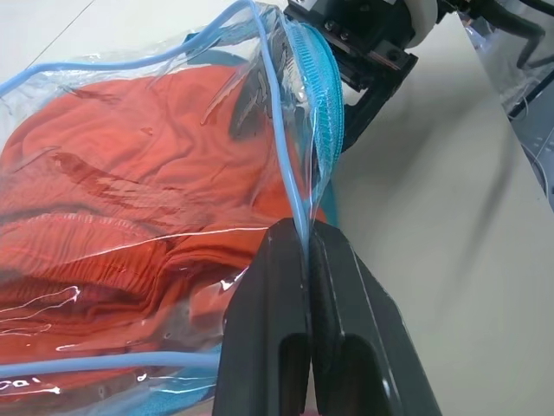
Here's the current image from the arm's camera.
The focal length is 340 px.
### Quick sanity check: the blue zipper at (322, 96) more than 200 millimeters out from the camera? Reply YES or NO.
NO.

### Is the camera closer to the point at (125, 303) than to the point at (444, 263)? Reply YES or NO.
YES.

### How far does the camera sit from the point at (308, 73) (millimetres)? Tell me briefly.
Somewhere near 113 millimeters.

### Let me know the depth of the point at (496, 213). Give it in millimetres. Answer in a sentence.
It's 183 millimeters away.

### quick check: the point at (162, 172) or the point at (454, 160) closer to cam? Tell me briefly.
The point at (162, 172), by the look of it.

